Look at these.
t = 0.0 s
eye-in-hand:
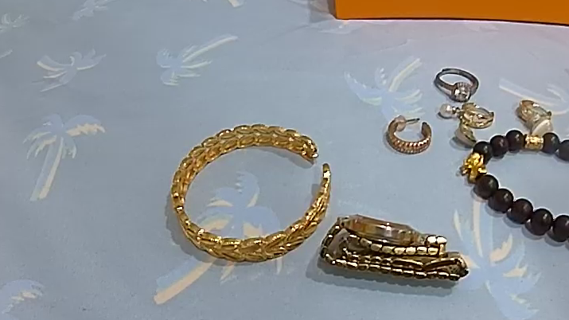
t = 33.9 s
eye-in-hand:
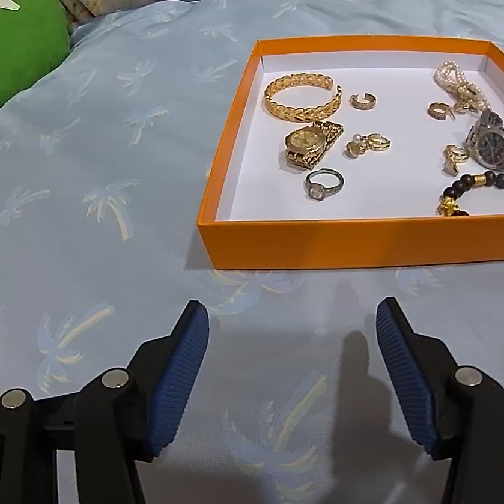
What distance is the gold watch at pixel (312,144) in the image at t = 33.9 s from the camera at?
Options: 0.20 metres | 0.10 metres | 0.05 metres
0.20 metres
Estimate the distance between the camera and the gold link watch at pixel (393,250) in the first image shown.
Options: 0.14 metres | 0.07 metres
0.14 metres
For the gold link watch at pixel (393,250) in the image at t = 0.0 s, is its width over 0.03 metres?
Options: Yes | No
No
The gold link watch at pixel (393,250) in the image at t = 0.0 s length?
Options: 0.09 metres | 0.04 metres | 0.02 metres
0.04 metres
